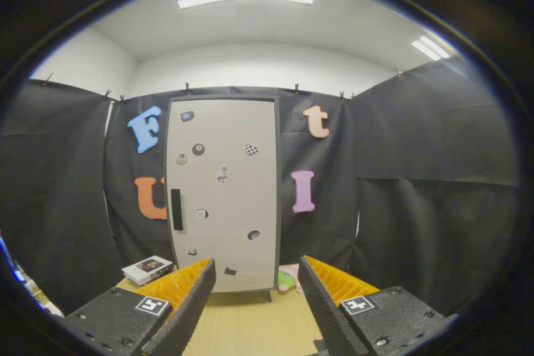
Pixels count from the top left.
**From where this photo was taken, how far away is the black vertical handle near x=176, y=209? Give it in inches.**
Around 21.9 in.

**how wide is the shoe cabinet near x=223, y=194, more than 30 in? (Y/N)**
N

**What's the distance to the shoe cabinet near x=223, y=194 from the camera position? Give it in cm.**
It's about 57.6 cm away.

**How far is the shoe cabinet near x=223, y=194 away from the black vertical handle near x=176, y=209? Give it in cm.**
Looks like 17.1 cm.

